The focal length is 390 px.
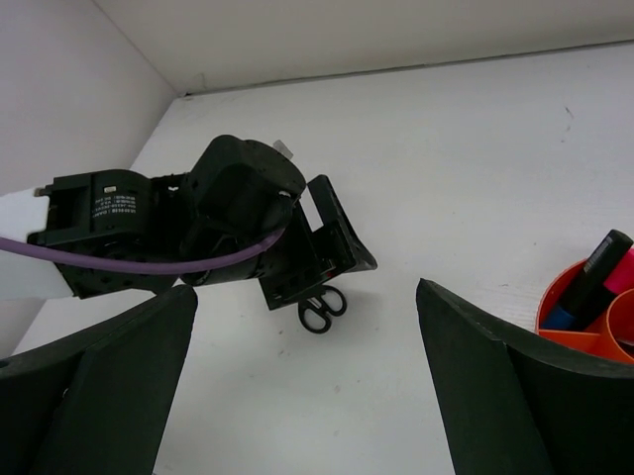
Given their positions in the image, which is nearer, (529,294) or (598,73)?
(529,294)

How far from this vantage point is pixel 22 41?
0.70 m

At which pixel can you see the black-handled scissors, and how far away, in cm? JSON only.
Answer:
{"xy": [322, 312], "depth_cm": 50.0}

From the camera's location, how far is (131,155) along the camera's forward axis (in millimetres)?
899

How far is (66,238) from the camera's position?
0.23 metres

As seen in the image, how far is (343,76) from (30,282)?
0.64 m

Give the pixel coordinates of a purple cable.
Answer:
[149, 265]

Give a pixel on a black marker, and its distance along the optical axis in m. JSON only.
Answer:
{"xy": [597, 265], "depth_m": 0.305}

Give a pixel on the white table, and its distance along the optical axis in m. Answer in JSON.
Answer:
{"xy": [475, 148], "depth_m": 0.537}

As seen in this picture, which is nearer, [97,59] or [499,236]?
[499,236]

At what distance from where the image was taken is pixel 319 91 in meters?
0.74

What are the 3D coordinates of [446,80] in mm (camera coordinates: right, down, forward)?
(205, -257, 625)

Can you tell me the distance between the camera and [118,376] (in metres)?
0.09

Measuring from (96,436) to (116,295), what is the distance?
661mm

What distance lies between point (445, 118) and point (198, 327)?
479 mm

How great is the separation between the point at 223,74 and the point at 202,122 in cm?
12.1

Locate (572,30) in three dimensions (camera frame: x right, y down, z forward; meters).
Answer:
(0.361, -0.300, 0.552)

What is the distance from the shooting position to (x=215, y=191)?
0.828ft

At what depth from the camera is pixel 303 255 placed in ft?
1.21

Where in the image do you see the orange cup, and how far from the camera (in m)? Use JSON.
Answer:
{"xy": [551, 297], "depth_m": 0.330}

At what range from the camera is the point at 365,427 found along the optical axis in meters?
0.41

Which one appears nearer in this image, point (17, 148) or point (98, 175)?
point (98, 175)
